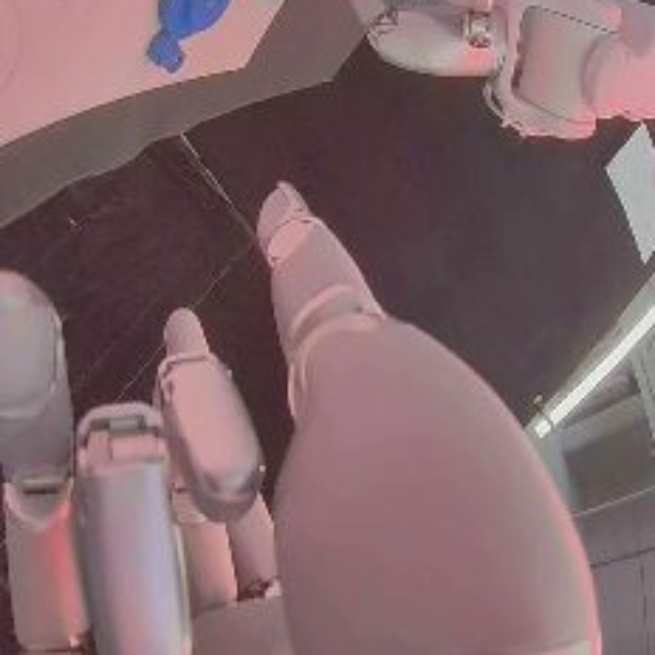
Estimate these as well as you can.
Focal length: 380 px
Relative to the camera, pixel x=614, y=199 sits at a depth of 981 mm.
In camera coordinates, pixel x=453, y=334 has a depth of 1053 mm.
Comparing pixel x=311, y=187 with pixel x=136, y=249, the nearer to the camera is pixel x=136, y=249.
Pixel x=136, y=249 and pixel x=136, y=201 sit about 90 mm from each other.
